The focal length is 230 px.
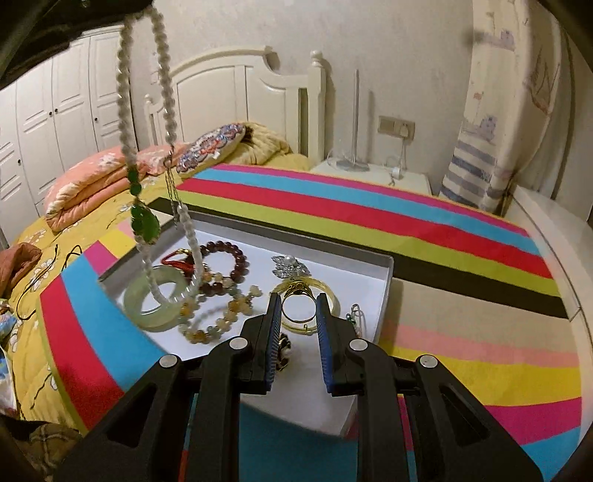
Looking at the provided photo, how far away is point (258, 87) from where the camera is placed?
1.010m

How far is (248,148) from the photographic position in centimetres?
98.6

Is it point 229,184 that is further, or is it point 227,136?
point 227,136

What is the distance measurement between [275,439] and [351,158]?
109.2 centimetres

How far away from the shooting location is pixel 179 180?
1.009 m

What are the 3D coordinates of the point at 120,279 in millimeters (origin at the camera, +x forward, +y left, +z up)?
(222, 224, -43)

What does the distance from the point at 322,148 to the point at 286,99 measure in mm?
323

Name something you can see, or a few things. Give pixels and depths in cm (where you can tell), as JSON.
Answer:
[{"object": "pearl necklace", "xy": [168, 102]}, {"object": "white tray", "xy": [385, 292], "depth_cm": 19.8}]

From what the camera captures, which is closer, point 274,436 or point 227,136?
point 274,436

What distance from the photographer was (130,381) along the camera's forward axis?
13.6cm

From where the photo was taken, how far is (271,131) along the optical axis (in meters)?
1.073

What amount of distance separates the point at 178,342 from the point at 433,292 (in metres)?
0.264

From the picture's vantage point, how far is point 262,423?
0.124 metres

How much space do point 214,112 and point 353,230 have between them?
136.3 cm

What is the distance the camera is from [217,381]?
0.193 ft

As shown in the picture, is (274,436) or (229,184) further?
(229,184)

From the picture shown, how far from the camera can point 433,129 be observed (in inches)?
32.14

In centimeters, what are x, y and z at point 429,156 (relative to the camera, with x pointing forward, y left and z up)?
(89.9, -62.3, 42.3)
